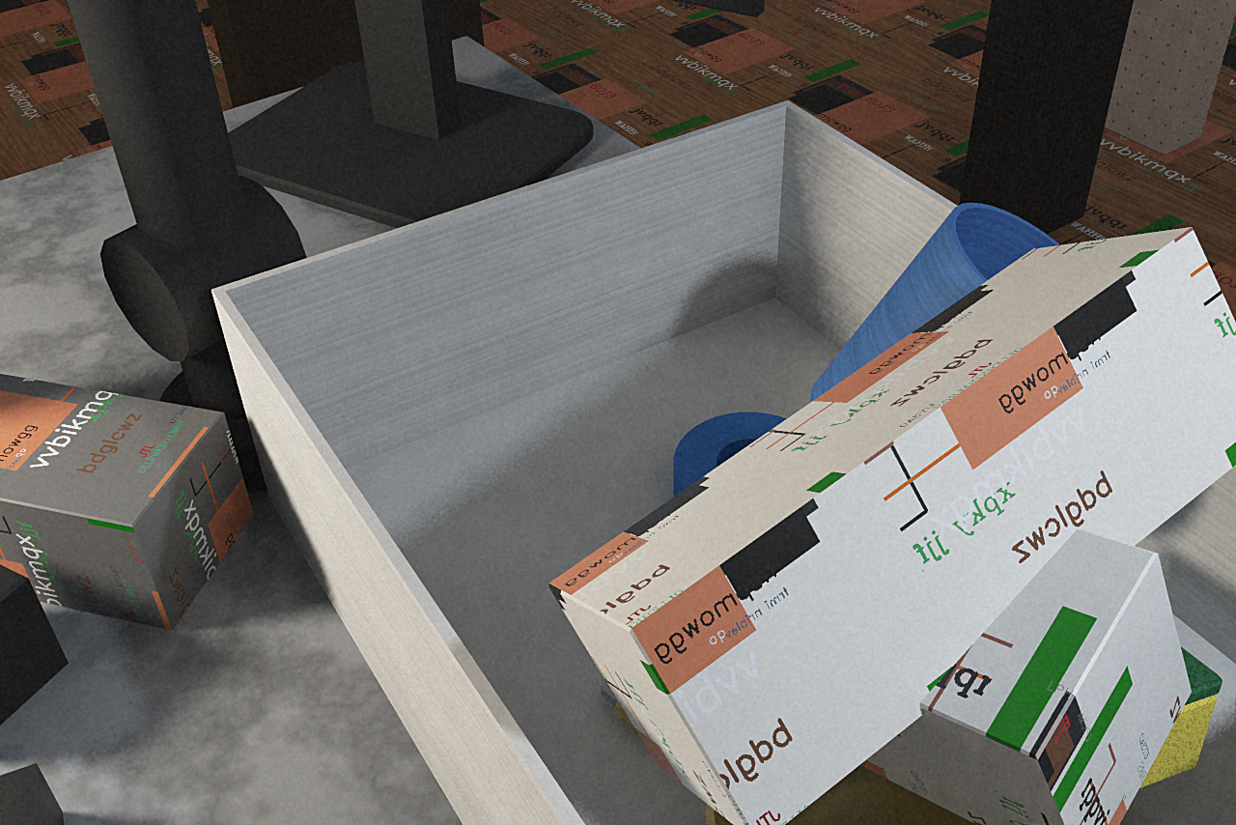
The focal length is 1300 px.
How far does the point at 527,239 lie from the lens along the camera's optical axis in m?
0.61

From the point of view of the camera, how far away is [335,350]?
0.59 m

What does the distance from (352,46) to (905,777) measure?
1699 mm

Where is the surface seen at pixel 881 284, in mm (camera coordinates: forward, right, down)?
(638, 129, -63)

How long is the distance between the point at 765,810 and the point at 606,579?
76mm

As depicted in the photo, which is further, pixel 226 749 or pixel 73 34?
pixel 73 34

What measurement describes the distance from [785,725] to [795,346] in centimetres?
37.7

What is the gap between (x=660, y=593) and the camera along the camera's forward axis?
0.34 m

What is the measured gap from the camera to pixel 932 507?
35.1 cm

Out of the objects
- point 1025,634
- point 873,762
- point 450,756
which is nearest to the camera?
point 1025,634

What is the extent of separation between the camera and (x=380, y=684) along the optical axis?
1.741 feet

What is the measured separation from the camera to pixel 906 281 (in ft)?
1.69

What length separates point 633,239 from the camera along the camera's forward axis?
648mm

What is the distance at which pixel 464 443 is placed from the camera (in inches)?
25.24

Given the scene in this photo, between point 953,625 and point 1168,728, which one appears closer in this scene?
point 953,625

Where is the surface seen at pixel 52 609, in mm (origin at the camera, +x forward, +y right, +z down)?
(570, -248, 86)

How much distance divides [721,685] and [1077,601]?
102mm
